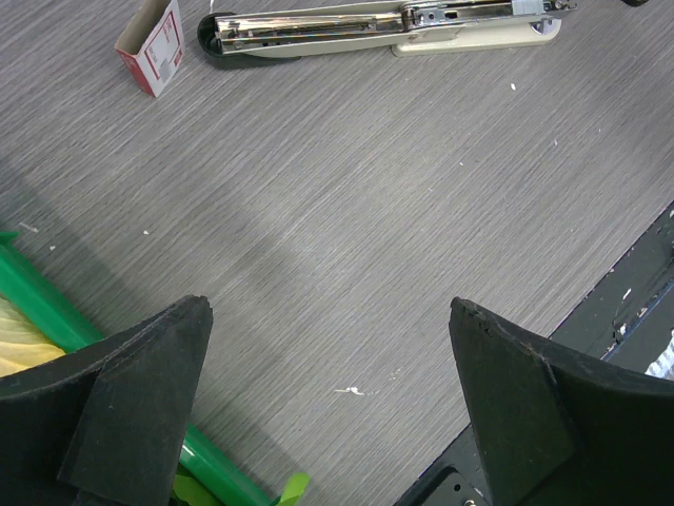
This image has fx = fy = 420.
From the hand's current position, the stapler at pixel 260,39 is to the left.
The distance from the camera to the stapler at pixel 260,39 is 10.2 in.
